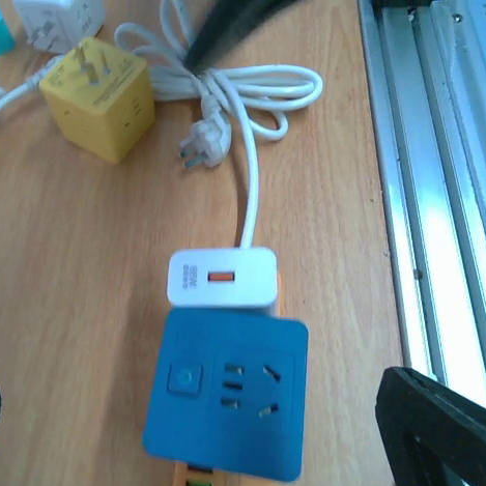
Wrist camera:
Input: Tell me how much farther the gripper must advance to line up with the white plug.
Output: 3.5in
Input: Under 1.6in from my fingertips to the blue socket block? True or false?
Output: false
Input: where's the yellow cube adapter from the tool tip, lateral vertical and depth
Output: 2.6in to the left, 1.6in up, 8.8in forward
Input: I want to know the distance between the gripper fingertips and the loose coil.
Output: 10.8in
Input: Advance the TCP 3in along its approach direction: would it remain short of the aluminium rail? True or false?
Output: true
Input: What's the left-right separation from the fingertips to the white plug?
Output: 0.6in to the right
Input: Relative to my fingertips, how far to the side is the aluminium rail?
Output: 6.7in to the right
